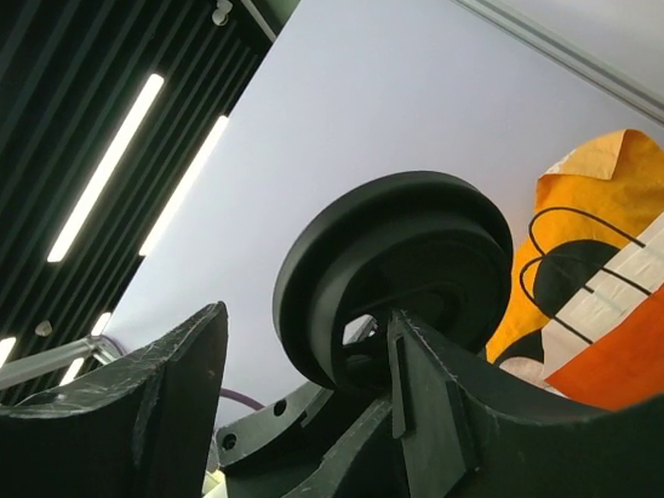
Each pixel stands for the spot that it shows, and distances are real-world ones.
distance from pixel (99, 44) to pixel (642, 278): 231.1 cm
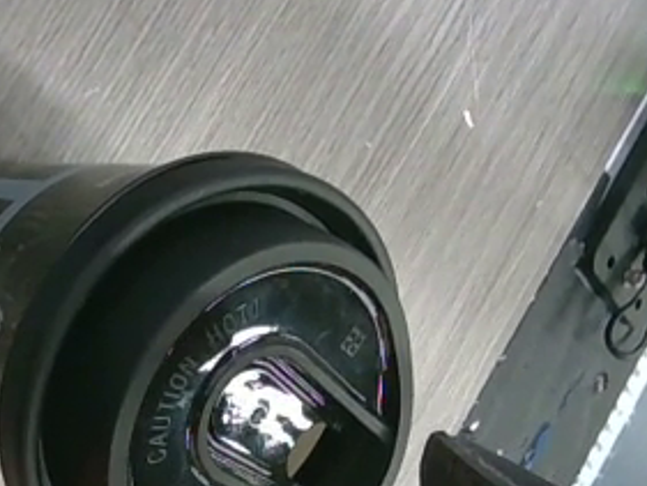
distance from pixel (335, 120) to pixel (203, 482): 18.2 cm
